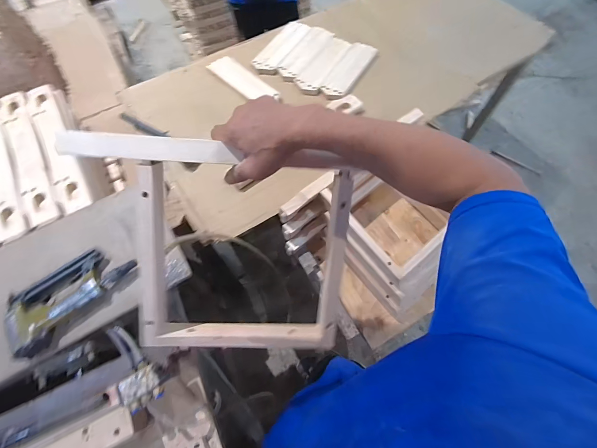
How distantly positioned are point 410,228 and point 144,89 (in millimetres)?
986

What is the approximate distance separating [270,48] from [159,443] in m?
1.218

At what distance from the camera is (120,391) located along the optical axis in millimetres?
555

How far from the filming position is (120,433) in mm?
568

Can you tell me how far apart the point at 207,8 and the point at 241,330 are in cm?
197.9

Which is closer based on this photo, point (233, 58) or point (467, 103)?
point (233, 58)

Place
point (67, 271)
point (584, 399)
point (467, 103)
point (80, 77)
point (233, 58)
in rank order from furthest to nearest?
point (467, 103)
point (80, 77)
point (233, 58)
point (67, 271)
point (584, 399)

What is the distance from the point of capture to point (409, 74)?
104.9 cm

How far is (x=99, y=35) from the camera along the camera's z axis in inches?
49.19

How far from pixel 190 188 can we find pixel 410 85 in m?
0.839

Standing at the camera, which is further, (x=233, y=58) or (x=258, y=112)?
(x=233, y=58)

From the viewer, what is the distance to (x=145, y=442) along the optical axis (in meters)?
0.631

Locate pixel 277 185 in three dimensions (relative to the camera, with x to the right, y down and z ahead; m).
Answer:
(-0.061, -0.110, 0.842)

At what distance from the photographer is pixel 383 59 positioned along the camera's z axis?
109.0cm

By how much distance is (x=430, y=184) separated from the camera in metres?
0.324

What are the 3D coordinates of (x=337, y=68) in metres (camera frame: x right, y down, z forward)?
(0.137, -0.542, 1.026)

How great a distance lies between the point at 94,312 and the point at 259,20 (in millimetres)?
1377

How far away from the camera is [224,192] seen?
0.852m

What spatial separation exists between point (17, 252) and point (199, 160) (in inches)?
24.05

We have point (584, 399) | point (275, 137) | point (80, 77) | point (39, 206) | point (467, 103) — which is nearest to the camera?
point (584, 399)

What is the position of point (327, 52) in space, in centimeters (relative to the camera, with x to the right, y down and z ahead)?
(10.5, -62.1, 106.1)

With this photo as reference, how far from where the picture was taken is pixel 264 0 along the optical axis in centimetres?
132.0

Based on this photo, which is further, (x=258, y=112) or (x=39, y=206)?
(x=39, y=206)
